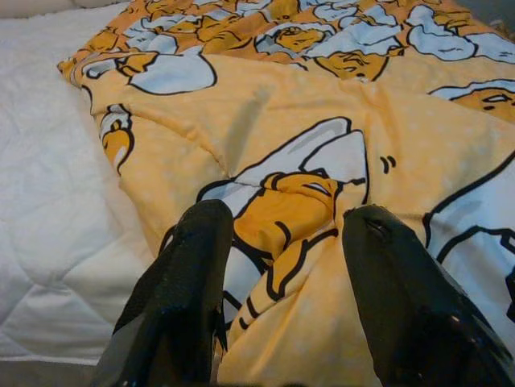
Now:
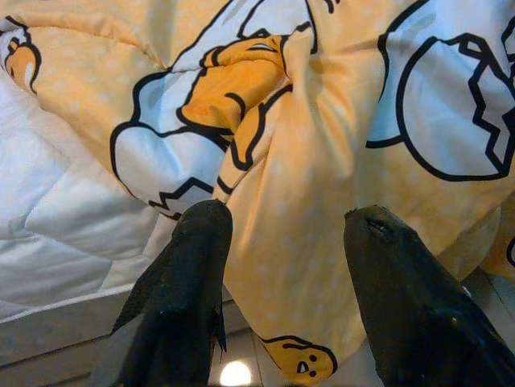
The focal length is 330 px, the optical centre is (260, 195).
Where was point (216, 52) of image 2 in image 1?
[277, 177]
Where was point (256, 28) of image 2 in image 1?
[316, 166]
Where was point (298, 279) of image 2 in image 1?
out of view
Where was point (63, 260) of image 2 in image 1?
[81, 321]
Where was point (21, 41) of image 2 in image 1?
[123, 125]
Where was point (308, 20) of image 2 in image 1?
[364, 176]
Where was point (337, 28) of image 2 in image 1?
[388, 189]
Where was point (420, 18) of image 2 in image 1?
[466, 204]
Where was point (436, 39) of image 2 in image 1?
[478, 229]
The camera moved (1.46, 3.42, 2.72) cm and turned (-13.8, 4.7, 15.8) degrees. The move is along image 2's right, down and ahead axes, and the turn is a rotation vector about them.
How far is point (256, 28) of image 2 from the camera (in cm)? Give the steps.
In image 1: (316, 166)
Lens distortion: small
Without the rotation = (316, 166) rotated by (13.8, -4.7, -15.8) degrees = (269, 73)
Parallax in y = 73 - 28 = 45 px
Pixels from centre = 73 - 195 = -122 px
Depth = (focal length * move down - pixels from centre * move ahead) / parallax = (330 * 3.42 - (-122) * 2.72) / 45 = (1128.6 - (-331.84)) / 45 = 1460.44 / 45 = 32.5 cm
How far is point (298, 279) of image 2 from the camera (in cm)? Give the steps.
In image 1: out of view, so can't triangulate
Estimated depth ~ 28.2 cm
